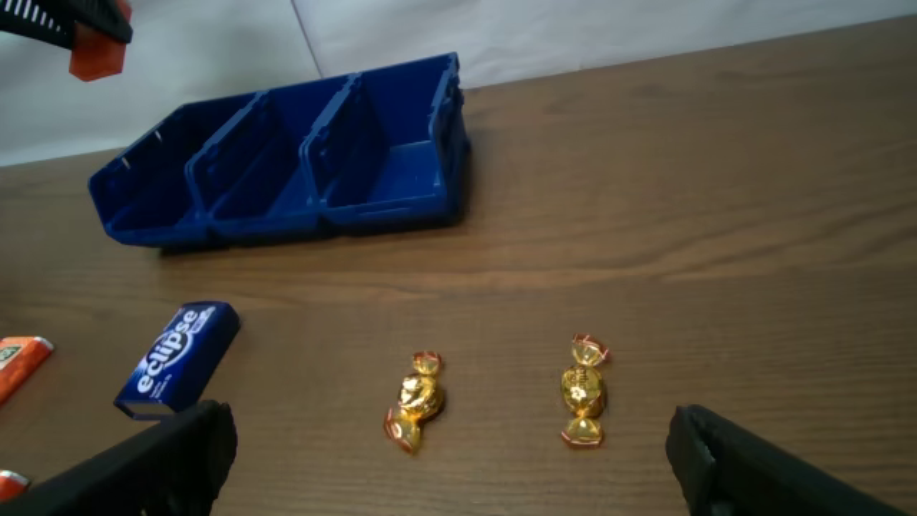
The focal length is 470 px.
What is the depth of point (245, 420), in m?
0.269
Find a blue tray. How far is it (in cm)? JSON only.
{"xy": [333, 152], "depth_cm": 37.0}
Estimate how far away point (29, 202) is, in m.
0.603
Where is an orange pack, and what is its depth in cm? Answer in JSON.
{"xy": [23, 350], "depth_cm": 34.1}
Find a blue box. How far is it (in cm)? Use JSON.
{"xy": [166, 381], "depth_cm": 27.3}
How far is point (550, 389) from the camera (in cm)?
24.3
